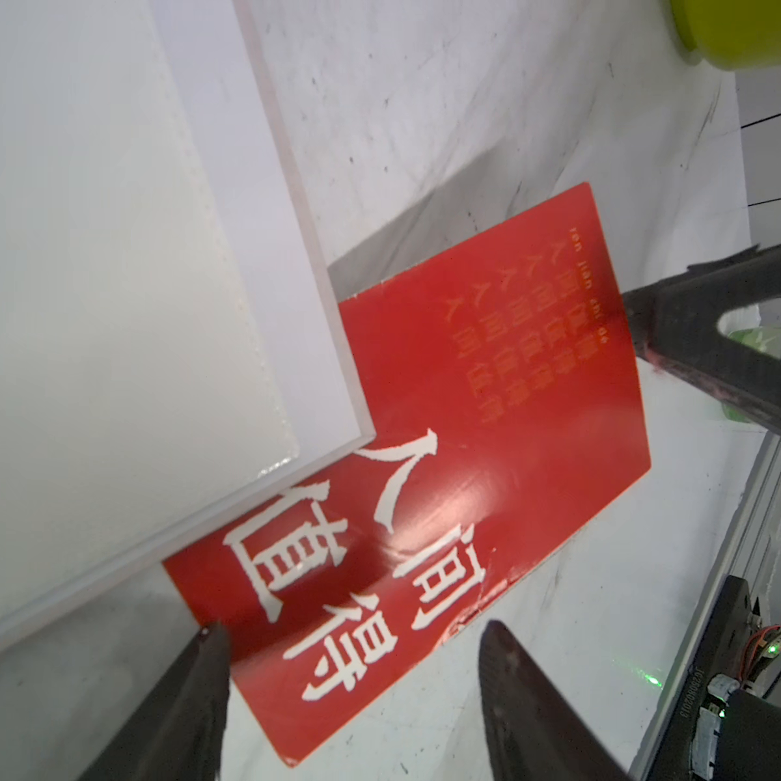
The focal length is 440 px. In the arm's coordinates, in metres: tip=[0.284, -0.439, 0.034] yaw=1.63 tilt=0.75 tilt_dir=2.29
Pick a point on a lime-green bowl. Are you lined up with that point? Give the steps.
Lime-green bowl: pixel (745, 34)
Where the gripper would land if it went straight down: (318, 624)
Gap right in the image ~ 0.221 m
Gap up in the image ~ 0.199 m
Image right, in the arm's axes = (cos(yaw), sin(yaw)) = (cos(1.63), sin(1.63)) = (-0.059, 0.998)
Image up, in the arm's axes = (-sin(yaw), cos(yaw)) = (-0.998, -0.059)
Move = gap right * image right + gap up * image up = 0.221 * (-0.059, 0.998) + 0.199 * (-0.998, -0.059) = (-0.212, 0.209) m
New position = tip + move = (0.284, -0.439) + (-0.212, 0.209) = (0.072, -0.230) m
Distance to move = sqrt((-0.212)**2 + 0.209**2) = 0.298 m
Lined up (within 0.02 m)? 0.298 >= 0.02, so no
